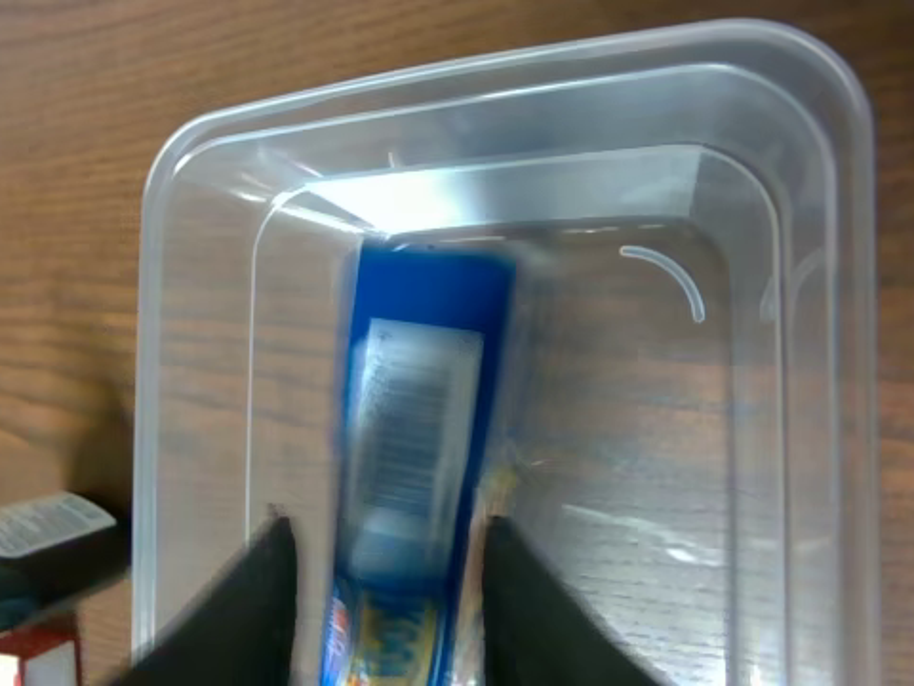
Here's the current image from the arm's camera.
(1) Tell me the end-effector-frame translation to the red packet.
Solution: 15.0 centimetres left, 15.4 centimetres down and 10.4 centimetres forward, gripper frame.
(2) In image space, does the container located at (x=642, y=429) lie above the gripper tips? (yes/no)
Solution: Yes.
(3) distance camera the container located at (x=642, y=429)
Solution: The depth is 18.1 centimetres.
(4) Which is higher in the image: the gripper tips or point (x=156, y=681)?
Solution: In the image, the gripper tips appear higher than point (x=156, y=681).
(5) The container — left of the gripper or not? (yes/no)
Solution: no
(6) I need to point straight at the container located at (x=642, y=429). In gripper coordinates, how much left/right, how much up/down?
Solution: Aligning the claw with the container located at (x=642, y=429) in the gripper frame takes 7.4 centimetres right and 2.8 centimetres down.
